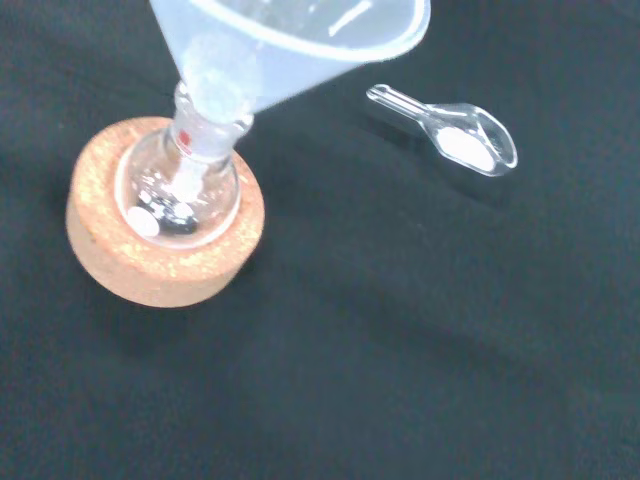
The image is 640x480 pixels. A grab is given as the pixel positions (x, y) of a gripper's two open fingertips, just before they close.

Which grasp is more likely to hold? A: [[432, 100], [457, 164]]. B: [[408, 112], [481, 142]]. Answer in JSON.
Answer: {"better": "A", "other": "too_narrow"}

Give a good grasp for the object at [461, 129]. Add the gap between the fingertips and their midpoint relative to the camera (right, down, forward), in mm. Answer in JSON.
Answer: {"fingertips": [[441, 159], [449, 98]], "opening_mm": 56, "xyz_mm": [79, -72, 393]}

